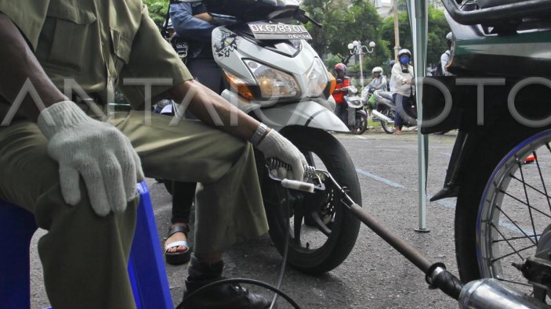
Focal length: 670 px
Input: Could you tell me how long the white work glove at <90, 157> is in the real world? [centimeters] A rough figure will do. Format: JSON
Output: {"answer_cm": 22}
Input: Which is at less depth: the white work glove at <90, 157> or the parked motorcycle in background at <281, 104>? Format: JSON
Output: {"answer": "white work glove"}
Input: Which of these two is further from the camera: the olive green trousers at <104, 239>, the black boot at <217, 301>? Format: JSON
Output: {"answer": "black boot"}
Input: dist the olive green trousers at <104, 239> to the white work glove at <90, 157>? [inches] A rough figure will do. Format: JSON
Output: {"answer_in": 6}
